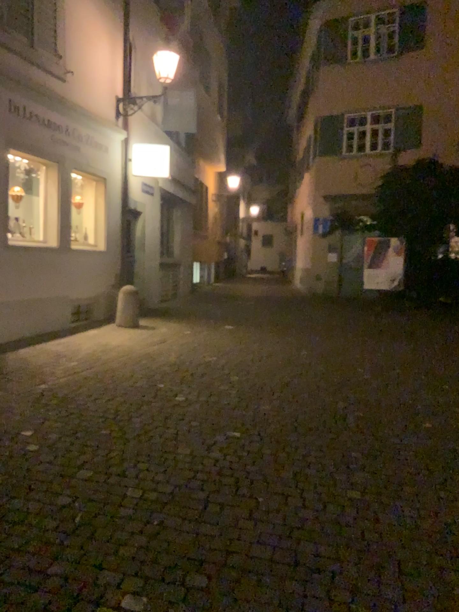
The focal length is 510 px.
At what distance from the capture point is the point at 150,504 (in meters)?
2.92

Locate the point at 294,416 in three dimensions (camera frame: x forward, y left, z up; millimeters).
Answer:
(4539, -579, -1032)

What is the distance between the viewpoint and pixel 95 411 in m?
4.27

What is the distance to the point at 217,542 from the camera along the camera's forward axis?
2.61 m

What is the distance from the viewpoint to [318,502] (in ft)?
10.1

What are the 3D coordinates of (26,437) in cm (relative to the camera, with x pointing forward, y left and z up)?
(367, 145, -99)

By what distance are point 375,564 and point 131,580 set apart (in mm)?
1183

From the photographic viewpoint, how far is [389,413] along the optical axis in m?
4.82

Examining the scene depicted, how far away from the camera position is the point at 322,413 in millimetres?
4668

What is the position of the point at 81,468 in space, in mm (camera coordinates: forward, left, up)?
(3277, 940, -1081)

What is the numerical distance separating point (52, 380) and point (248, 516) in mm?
2780

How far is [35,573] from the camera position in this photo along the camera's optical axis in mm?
2281

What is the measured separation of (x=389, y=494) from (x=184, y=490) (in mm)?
1291

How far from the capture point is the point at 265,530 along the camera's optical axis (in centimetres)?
274

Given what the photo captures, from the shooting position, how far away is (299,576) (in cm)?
240
